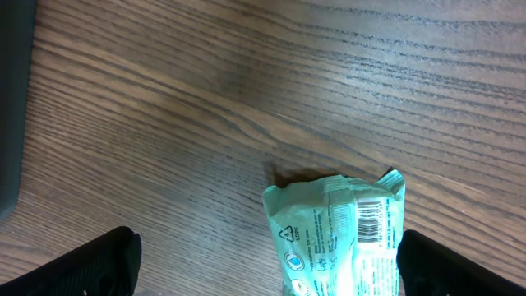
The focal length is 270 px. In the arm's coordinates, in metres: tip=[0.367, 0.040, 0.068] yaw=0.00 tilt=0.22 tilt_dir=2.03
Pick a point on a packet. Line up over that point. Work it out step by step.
Packet: pixel (334, 215)
Going straight down, the gripper lands at: (274, 171)
Error right in the picture ~ 0.036 m
Error up in the picture ~ -0.018 m
Picture right, in the arm's axes = (cos(yaw), sin(yaw)) = (cos(0.00), sin(0.00)) = (1.000, 0.000)
Picture up, in the arm's axes = (-sin(yaw), cos(yaw)) = (0.000, 1.000)
Move = error right * picture right + error up * picture up = 0.036 * (1.000, 0.000) + (-0.018) * (0.000, 1.000) = (0.036, -0.018) m
Goal = tip + move = (0.367, 0.040) + (0.036, -0.018) = (0.403, 0.022) m
Length of the move = sqrt(0.036**2 + (-0.018)**2) = 0.040 m
Lined up to begin with (within 0.02 m)? 0.040 >= 0.02, so no
